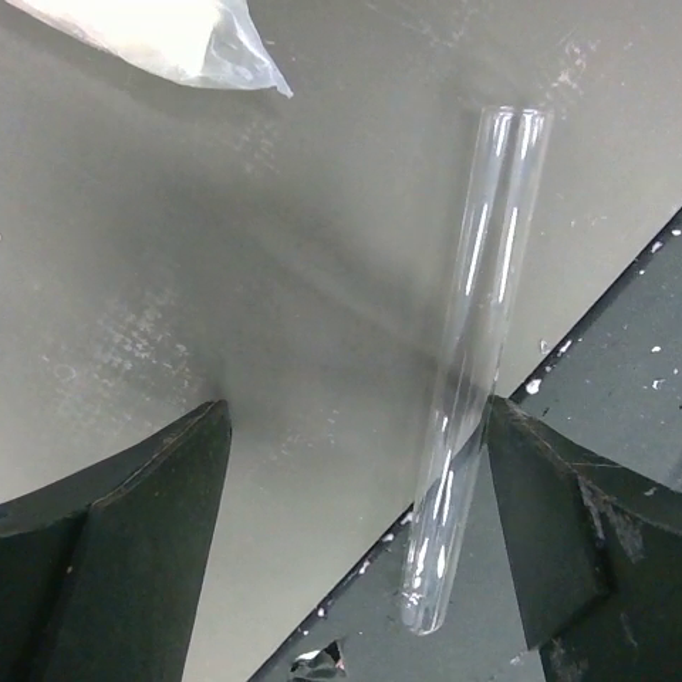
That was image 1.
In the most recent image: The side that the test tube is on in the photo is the right.
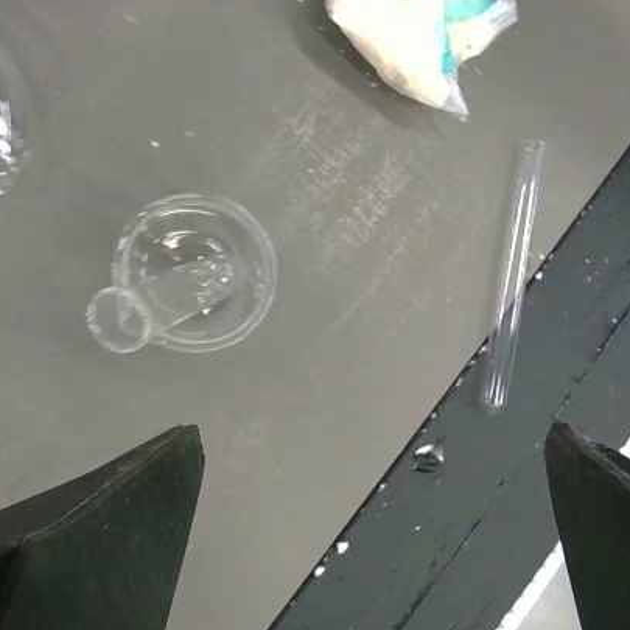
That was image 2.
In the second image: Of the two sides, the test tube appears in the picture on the right.
